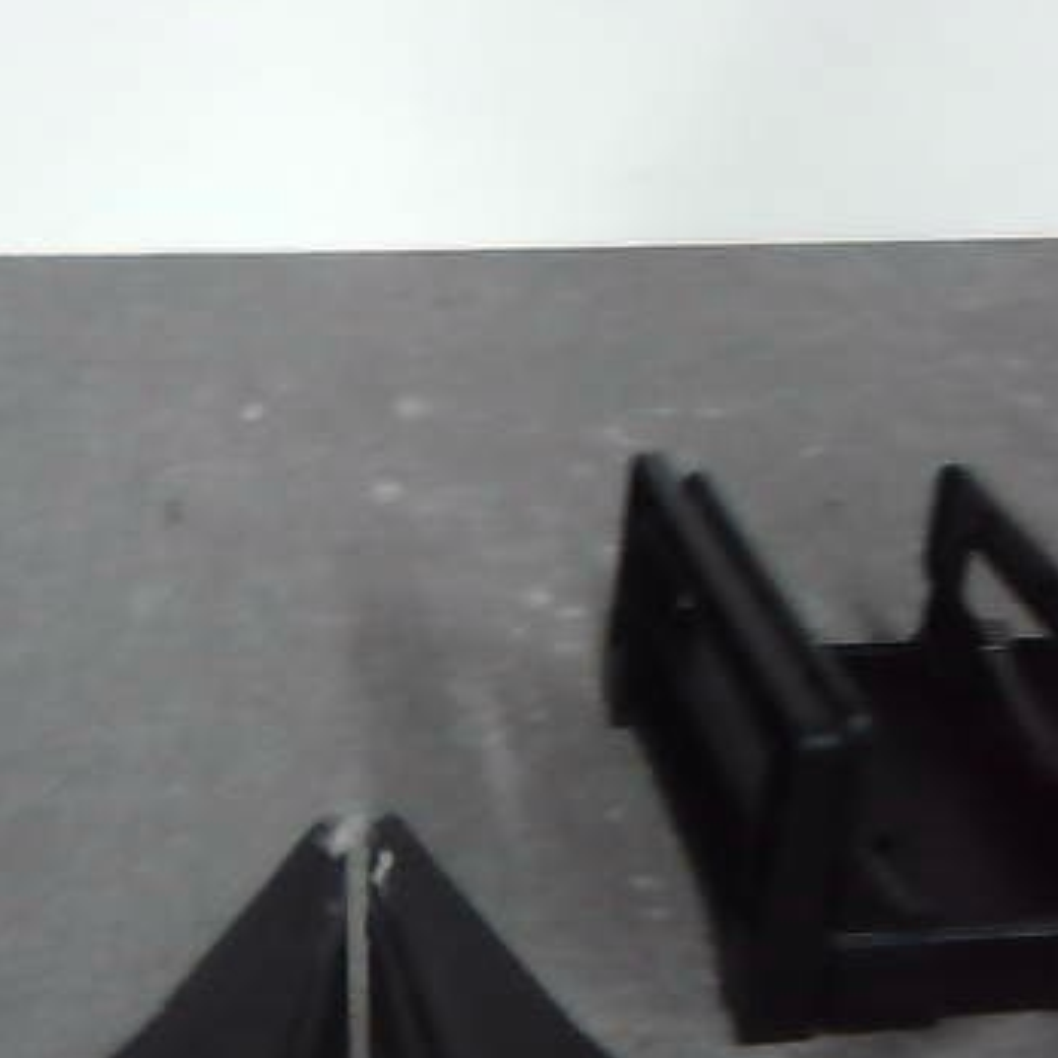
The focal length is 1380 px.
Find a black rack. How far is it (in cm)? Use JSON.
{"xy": [968, 818], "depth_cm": 33.9}
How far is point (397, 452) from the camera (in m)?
0.523
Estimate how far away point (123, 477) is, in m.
0.502
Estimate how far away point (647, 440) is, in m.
0.533
